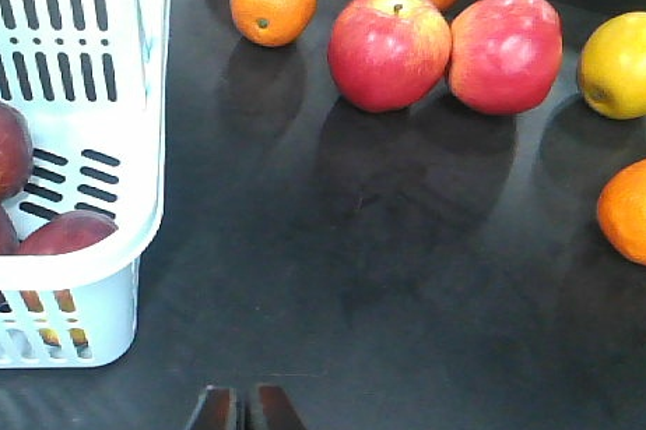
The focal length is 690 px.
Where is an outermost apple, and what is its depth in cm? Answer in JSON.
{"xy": [390, 36], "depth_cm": 52.8}
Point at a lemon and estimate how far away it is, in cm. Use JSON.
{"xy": [634, 57], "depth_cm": 54.1}
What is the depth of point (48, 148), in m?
0.546
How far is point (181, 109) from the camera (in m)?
0.587
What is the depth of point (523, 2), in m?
0.535
